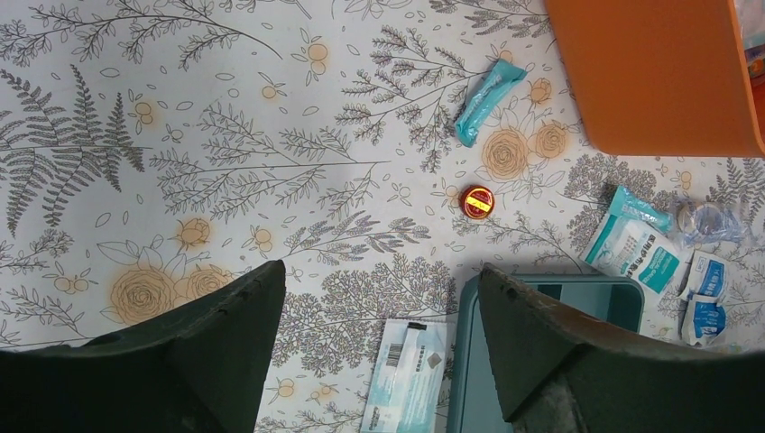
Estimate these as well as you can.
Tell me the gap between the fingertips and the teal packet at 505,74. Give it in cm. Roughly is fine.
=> approximately 21 centimetres
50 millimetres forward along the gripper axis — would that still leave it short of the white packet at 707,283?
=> yes
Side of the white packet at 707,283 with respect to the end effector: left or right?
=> right
